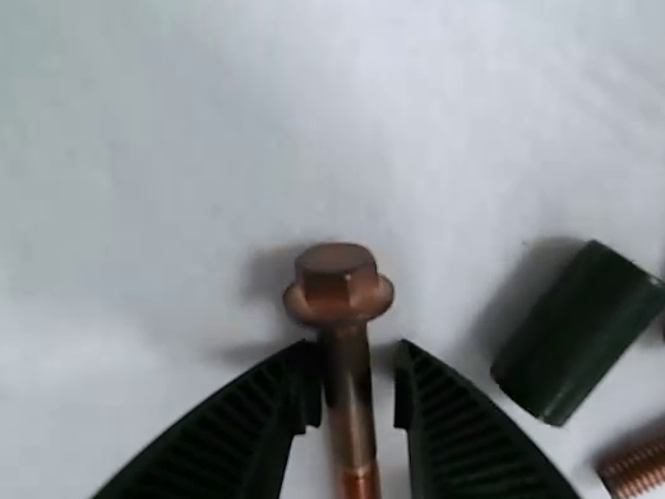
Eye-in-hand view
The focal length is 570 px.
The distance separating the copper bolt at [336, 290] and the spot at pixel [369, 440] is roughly 3.8 cm.
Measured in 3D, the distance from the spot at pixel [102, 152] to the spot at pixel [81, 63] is 1.6 cm.
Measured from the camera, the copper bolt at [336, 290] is 10.2 cm away.
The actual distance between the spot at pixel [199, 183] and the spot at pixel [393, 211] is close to 3.8 cm.
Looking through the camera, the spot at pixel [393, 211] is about 11.4 cm away.
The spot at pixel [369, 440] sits 11.9 cm from the camera.
